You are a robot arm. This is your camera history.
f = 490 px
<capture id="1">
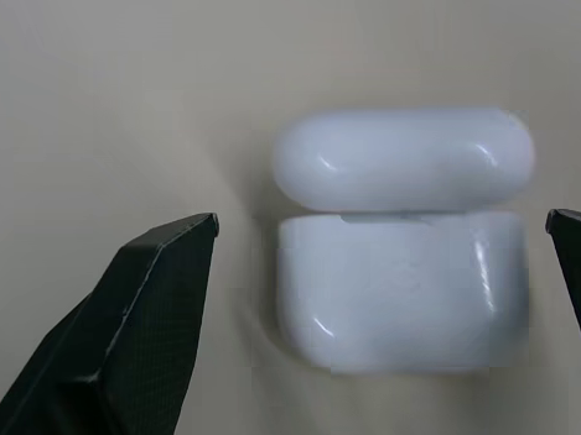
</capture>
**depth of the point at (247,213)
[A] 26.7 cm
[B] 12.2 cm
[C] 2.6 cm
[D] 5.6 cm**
[B]

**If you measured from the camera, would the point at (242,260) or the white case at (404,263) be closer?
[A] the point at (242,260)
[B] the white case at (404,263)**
[B]

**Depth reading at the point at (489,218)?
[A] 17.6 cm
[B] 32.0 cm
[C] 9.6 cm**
[C]

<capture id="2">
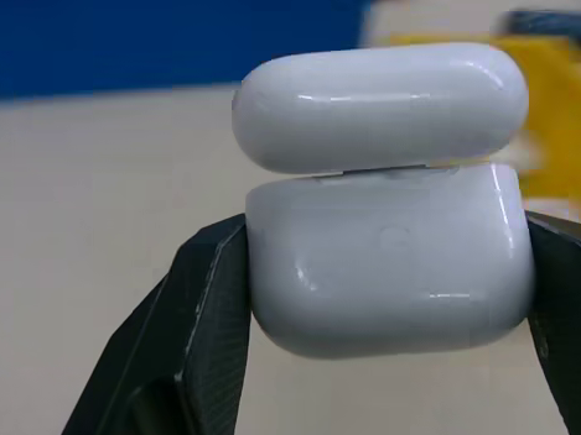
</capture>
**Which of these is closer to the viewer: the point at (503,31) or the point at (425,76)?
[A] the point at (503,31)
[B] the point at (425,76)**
[B]

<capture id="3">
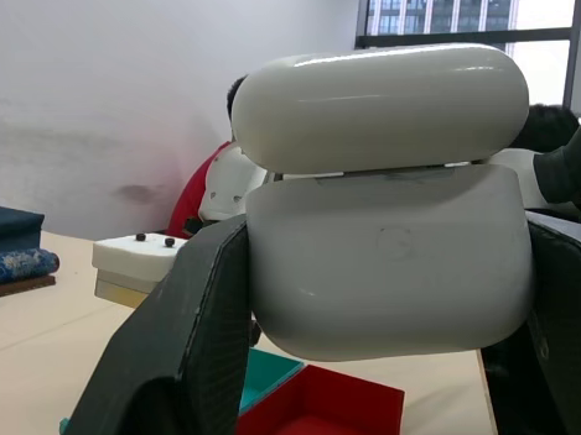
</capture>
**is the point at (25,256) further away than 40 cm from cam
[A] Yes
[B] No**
[A]

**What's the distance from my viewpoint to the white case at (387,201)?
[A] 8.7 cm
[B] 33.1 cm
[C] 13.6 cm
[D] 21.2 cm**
[A]

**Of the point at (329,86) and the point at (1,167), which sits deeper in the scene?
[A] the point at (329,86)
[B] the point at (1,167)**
[B]

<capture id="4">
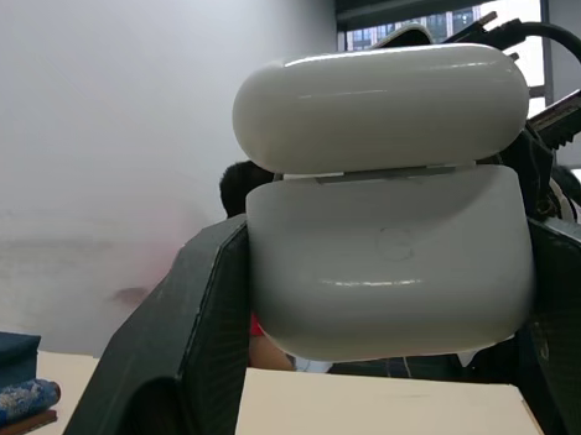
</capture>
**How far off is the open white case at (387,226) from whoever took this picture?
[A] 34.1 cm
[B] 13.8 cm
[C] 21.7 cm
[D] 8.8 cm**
[D]

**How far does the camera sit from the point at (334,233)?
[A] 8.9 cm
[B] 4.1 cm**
[A]

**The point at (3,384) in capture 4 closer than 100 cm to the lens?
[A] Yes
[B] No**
[A]

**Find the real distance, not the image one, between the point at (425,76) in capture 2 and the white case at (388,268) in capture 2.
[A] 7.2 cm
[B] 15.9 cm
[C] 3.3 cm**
[C]

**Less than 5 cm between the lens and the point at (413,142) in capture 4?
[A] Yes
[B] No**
[B]

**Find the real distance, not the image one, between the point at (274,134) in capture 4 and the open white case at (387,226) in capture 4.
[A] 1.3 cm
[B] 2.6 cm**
[B]

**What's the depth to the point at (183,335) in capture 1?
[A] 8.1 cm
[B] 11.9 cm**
[A]

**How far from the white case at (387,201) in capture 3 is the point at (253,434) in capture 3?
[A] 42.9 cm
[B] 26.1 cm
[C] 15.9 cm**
[B]

